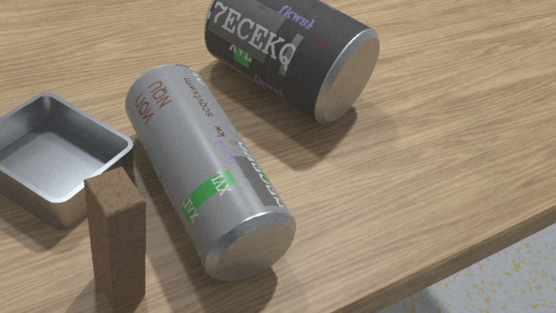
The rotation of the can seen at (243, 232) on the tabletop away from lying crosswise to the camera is 62 degrees.
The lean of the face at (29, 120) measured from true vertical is 0 degrees.
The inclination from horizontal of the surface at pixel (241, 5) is 43 degrees.
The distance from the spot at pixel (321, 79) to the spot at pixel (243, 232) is 5.3 in.
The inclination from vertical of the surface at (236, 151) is 68 degrees.
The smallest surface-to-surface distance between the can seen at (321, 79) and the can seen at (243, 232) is 1.6 in.
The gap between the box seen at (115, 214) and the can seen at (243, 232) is 1.1 in.
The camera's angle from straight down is 46 degrees.
